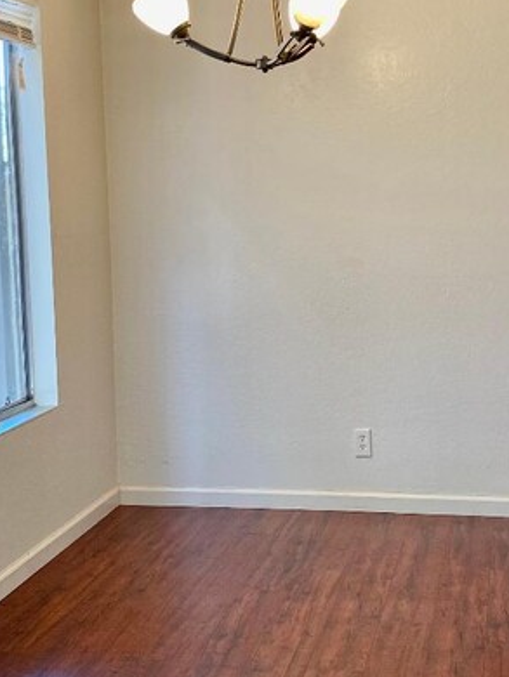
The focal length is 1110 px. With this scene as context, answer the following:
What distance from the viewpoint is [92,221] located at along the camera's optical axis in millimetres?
4385

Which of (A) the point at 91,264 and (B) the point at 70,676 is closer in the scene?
(B) the point at 70,676

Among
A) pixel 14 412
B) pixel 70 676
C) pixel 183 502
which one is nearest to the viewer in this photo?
pixel 70 676

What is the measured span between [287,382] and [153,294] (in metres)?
0.66

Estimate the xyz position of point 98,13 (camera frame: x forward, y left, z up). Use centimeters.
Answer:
(443, 62, 129)

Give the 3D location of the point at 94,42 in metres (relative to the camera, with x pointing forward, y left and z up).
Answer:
(4.40, 0.63, 1.17)

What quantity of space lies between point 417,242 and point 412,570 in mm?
1277

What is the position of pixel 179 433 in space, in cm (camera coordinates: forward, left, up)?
(462, 31, -39)

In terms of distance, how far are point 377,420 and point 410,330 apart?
39cm

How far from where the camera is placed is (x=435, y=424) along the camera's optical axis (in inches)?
172

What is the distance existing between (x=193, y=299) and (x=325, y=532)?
108 centimetres

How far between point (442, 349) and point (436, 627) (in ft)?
4.33

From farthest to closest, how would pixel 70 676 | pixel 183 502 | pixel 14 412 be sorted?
1. pixel 183 502
2. pixel 14 412
3. pixel 70 676

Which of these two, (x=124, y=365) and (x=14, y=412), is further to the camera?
(x=124, y=365)

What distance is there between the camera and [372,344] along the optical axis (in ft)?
14.4

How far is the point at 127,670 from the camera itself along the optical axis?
10.1 feet

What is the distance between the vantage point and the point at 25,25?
3.83 metres

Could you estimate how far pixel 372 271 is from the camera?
14.2 ft

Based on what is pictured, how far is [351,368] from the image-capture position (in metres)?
4.41

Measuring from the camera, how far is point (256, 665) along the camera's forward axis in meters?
3.08

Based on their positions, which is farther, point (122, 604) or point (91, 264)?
point (91, 264)

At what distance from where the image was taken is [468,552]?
12.9ft

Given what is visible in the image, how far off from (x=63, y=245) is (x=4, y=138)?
45cm
